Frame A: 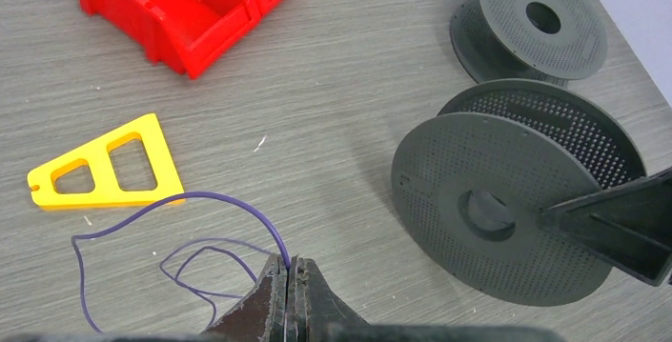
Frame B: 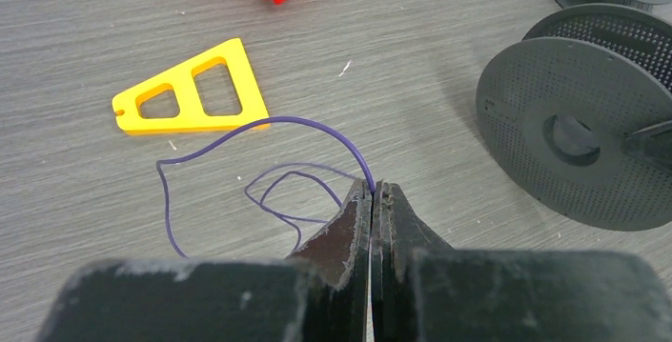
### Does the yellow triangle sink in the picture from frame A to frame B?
no

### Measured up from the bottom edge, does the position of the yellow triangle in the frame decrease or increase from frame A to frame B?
increase

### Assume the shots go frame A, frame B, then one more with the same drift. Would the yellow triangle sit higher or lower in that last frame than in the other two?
higher

